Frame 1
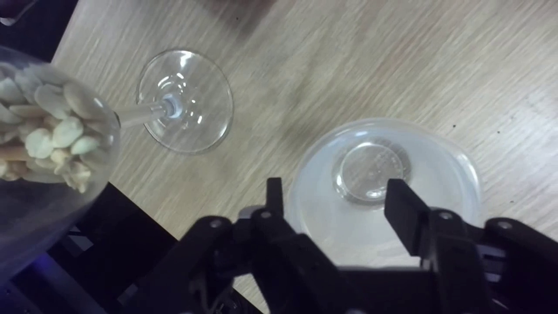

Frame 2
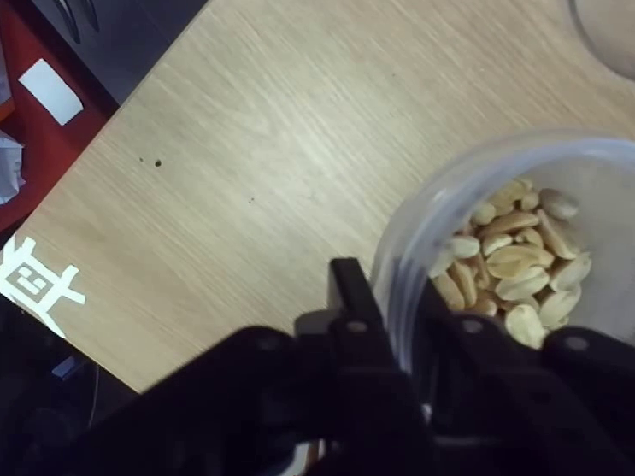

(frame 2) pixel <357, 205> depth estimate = 20.8 inches
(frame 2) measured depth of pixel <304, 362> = 4.9 inches
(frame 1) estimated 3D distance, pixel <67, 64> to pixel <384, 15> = 9.4 inches
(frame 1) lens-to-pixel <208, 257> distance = 3.9 inches
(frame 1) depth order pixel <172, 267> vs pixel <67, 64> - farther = pixel <67, 64>
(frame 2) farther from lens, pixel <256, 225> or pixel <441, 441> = pixel <256, 225>
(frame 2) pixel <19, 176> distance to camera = 32.4 inches
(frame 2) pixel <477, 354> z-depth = 4.8 inches
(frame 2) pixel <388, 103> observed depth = 17.6 inches
